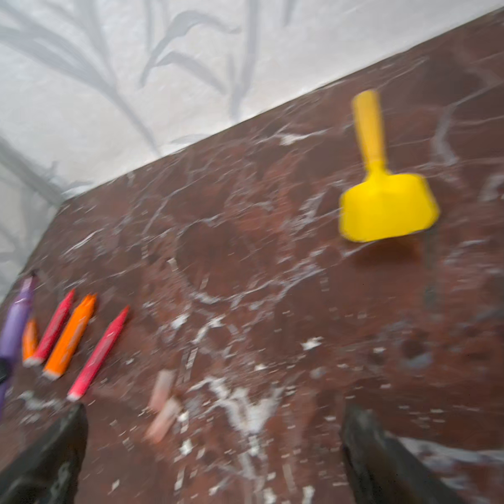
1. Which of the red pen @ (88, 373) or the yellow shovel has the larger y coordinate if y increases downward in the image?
the red pen
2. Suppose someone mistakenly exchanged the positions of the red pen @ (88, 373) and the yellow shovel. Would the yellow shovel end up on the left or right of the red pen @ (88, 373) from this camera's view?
left
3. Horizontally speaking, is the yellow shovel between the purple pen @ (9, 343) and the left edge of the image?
no
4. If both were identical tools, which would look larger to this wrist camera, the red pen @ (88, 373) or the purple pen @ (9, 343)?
the purple pen
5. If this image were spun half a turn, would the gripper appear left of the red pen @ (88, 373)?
yes
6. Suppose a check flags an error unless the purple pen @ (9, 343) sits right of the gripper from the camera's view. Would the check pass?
no
